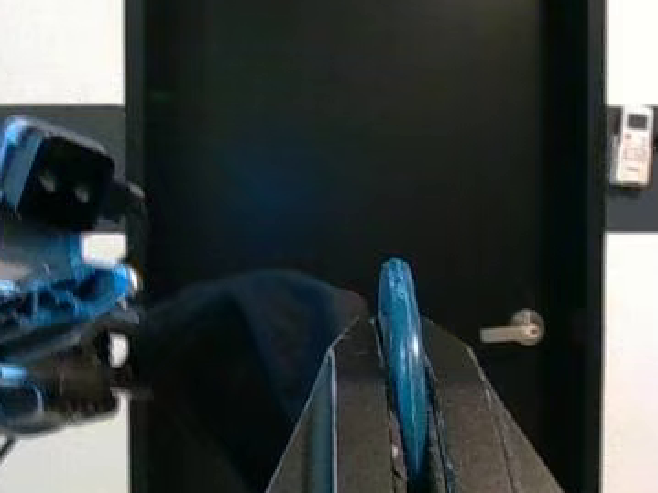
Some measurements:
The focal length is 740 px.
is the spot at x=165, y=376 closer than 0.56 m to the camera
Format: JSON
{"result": true}
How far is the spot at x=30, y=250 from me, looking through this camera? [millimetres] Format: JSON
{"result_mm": 326}
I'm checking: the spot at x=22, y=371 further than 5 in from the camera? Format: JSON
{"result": true}
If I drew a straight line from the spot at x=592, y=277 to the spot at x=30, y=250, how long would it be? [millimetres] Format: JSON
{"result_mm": 1014}
